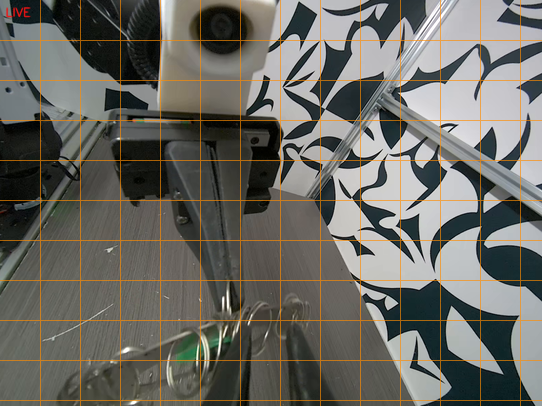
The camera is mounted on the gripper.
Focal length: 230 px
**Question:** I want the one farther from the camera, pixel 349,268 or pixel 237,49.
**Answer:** pixel 349,268

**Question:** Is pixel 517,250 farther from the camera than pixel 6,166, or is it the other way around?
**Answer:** pixel 517,250

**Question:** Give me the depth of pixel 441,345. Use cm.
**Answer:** approximately 48.5 cm

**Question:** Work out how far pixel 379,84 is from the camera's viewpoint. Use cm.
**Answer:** approximately 73.3 cm

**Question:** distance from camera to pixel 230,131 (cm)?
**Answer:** approximately 13.3 cm

